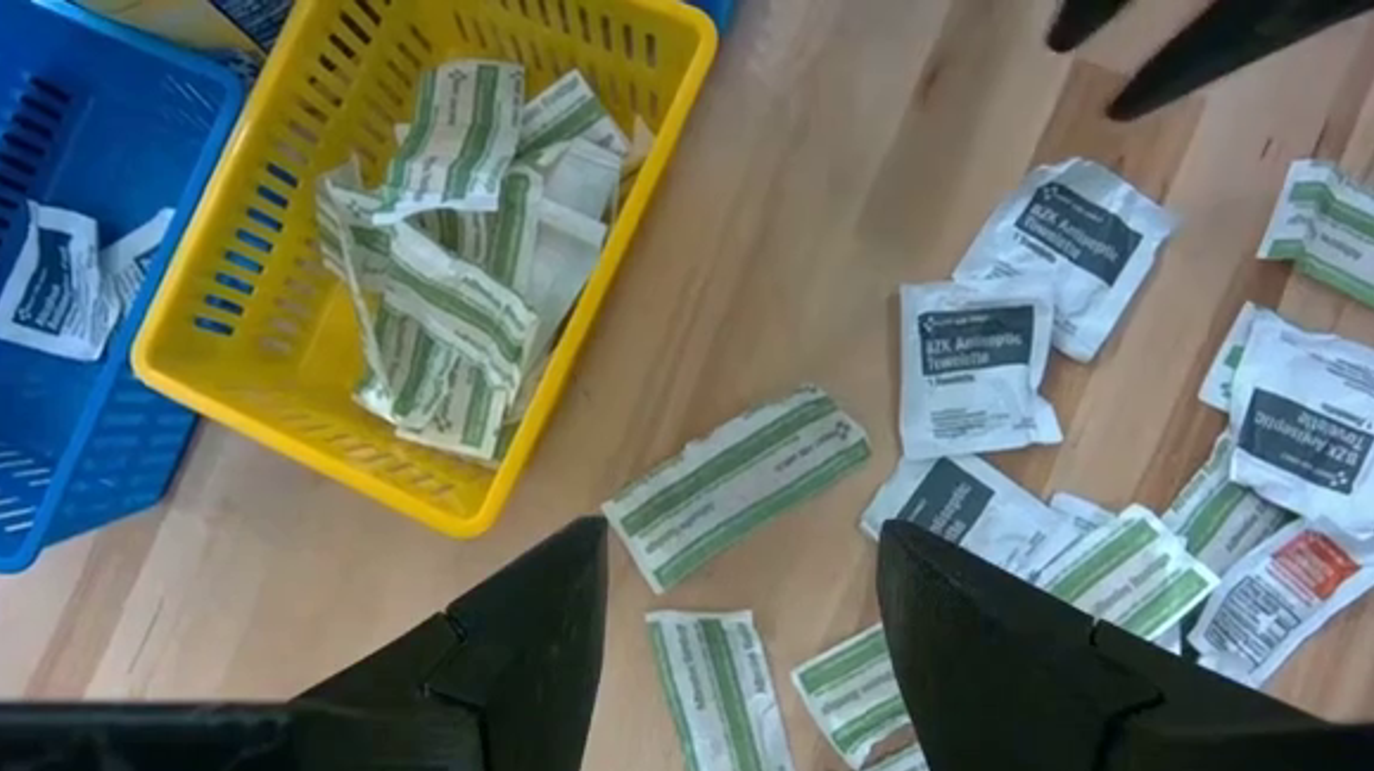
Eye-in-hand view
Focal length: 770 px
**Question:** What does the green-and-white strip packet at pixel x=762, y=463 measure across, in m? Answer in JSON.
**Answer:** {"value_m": 0.033}

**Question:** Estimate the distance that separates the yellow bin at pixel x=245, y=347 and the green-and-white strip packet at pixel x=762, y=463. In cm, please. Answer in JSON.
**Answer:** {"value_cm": 16.5}

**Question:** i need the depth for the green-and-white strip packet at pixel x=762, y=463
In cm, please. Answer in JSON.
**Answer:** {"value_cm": 24.6}

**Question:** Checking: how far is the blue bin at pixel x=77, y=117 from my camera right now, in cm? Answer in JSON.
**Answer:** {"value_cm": 26.9}

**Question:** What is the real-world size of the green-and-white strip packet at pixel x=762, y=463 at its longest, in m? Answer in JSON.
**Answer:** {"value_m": 0.081}

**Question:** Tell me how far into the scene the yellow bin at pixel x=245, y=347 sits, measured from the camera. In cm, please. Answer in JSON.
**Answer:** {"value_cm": 23.7}

